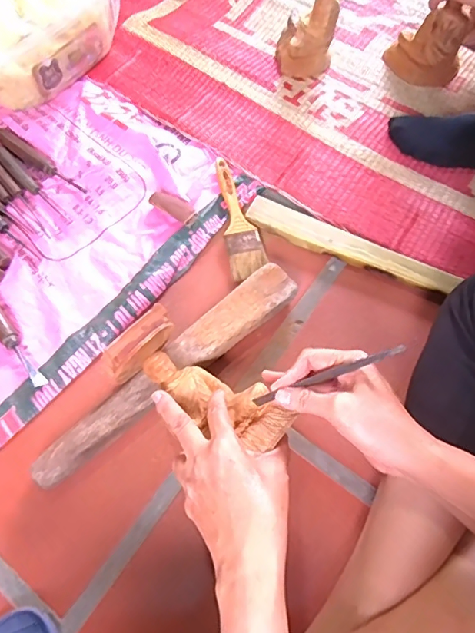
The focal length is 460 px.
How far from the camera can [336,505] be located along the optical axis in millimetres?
475

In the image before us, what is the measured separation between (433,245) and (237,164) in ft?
0.94

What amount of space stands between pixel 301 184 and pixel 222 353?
0.28 m

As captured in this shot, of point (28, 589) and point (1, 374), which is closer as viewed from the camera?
point (28, 589)

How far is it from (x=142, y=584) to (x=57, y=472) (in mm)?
128

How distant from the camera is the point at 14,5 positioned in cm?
61.4

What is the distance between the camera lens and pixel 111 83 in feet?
2.29

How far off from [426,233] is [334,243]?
0.13 metres

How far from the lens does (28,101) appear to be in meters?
0.66

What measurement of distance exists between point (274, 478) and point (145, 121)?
0.54 m

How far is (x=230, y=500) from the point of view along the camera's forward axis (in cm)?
35.4

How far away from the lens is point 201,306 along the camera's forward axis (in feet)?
1.84

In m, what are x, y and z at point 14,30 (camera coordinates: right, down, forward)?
(-0.303, -0.390, 0.592)

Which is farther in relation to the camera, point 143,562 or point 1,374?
point 1,374

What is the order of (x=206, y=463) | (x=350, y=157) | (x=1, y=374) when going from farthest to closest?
(x=350, y=157), (x=1, y=374), (x=206, y=463)

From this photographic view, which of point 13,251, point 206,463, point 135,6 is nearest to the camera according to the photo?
point 206,463

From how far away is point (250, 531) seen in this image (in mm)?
340

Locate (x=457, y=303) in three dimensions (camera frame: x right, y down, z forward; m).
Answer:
(0.208, -0.014, 0.442)

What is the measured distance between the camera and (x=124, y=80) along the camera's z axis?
705mm

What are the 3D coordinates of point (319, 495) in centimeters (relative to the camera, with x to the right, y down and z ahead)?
(8.1, 17.6, 47.9)

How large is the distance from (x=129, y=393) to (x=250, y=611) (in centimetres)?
23.3

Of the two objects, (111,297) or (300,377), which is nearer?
(300,377)

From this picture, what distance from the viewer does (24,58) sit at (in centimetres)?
62.6
